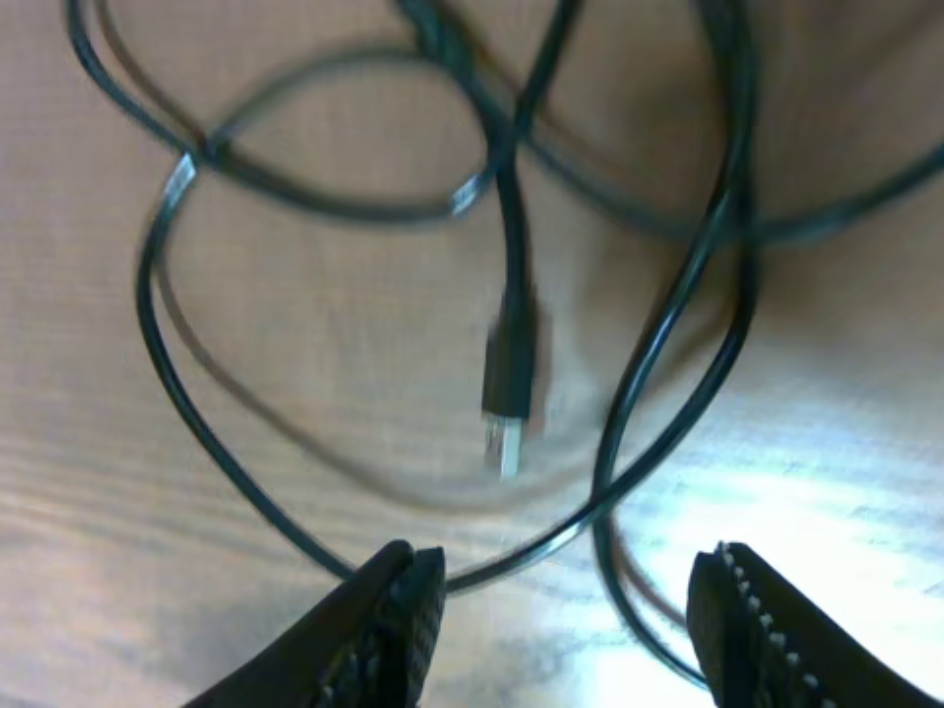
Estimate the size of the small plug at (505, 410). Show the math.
Real size: about 4.6 cm
Endpoints: (499, 476), (516, 298)
Size in pixels = sqrt((516 - 499)^2 + (476 - 298)^2) = 179 px
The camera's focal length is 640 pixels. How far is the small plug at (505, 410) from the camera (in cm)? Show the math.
Depth = focal length * real size / size in pixels = 640 * 4.6 / 179 = 16.4 cm
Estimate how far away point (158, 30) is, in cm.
16.8
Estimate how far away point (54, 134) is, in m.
0.181
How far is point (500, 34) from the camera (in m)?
0.147
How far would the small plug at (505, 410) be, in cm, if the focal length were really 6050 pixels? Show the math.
Depth = focal length * real size / size in pixels = 6050 * 4.6 / 179 = 155.5 cm
